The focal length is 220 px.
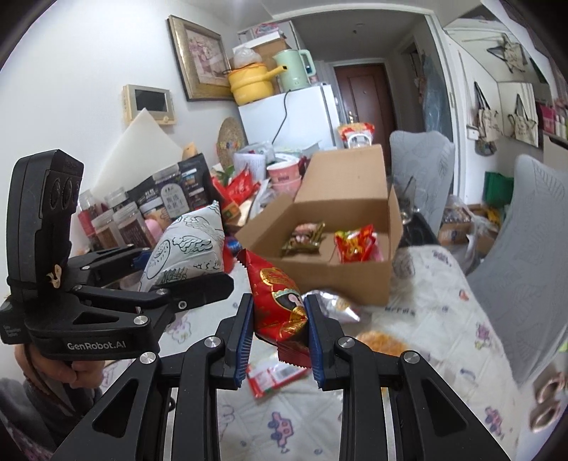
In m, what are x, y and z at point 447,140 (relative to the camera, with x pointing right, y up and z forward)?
(0.531, 0.323, 0.484)

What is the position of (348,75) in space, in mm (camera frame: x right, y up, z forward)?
(1170, 2853, 2797)

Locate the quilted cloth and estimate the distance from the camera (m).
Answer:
[443,319], 0.234 m

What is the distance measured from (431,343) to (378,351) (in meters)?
0.08

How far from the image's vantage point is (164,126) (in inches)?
24.86

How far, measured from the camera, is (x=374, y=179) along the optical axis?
482 millimetres

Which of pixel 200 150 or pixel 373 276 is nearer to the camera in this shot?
pixel 373 276

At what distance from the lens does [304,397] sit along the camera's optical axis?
0.698ft

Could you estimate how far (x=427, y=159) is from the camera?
58.2cm

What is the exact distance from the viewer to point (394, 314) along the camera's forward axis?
281 mm

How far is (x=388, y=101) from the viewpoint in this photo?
284.3 centimetres

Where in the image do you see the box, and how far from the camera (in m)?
[355,280], 0.294 m

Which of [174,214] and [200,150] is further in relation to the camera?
[200,150]

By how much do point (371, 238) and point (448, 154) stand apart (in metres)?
0.38

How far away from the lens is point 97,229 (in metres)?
0.34

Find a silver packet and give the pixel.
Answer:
(333, 305)

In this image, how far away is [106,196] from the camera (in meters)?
0.37

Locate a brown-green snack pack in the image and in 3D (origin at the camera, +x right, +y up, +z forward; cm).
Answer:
(301, 239), at (4.8, 0.6, 47.1)

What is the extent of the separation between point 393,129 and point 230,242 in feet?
12.56

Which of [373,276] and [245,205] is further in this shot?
[245,205]

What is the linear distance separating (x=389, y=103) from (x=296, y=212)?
3748 millimetres
